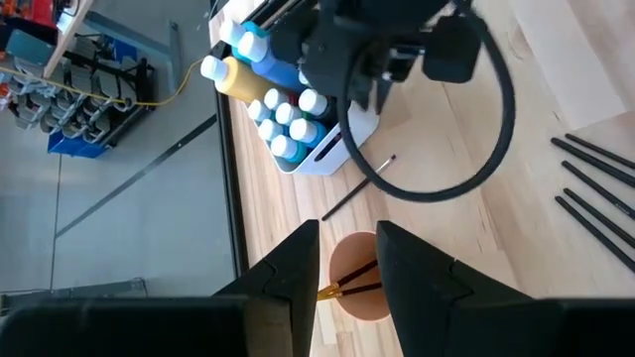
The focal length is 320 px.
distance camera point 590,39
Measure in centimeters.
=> 30.3
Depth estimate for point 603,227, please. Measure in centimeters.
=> 27.9
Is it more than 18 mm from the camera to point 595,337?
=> Yes.
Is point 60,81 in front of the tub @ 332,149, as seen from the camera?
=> No.
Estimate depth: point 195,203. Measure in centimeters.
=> 218.4
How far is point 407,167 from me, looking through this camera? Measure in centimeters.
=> 39.9
